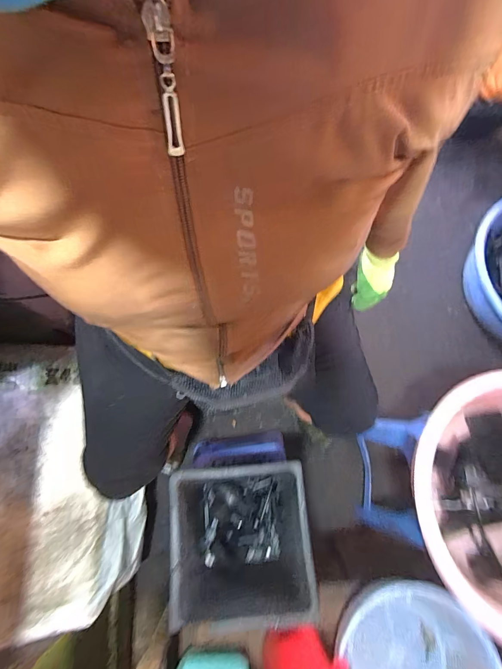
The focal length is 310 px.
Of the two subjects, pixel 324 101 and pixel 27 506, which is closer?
pixel 324 101

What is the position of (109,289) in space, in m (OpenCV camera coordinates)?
(-0.092, -0.030, 0.206)

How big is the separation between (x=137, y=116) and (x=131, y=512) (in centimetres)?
92.6

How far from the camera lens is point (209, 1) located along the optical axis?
114 mm

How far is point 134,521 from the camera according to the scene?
2.727ft

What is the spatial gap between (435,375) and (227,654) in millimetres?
1047

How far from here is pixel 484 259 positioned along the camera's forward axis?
1048 mm

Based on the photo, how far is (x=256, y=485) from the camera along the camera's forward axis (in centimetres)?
73.7

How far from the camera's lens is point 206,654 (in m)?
0.545

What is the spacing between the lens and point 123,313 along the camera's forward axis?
22.6 centimetres

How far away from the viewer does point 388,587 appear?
1.755 ft

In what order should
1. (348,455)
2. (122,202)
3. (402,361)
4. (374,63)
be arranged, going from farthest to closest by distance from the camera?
(402,361)
(348,455)
(122,202)
(374,63)

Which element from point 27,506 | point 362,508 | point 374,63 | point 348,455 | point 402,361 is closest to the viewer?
point 374,63

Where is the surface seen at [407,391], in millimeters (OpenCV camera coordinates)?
(596, 216, 1200)

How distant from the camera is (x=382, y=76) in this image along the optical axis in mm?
135

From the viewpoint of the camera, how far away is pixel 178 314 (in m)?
0.230

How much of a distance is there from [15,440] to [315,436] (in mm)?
848

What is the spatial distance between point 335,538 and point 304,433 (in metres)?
0.320

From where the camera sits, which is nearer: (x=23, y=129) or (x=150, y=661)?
(x=23, y=129)

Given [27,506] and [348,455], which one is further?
[348,455]

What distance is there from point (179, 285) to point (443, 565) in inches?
24.06

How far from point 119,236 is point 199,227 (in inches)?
1.76

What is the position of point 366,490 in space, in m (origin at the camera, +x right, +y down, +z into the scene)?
(0.355, 0.480, 0.972)
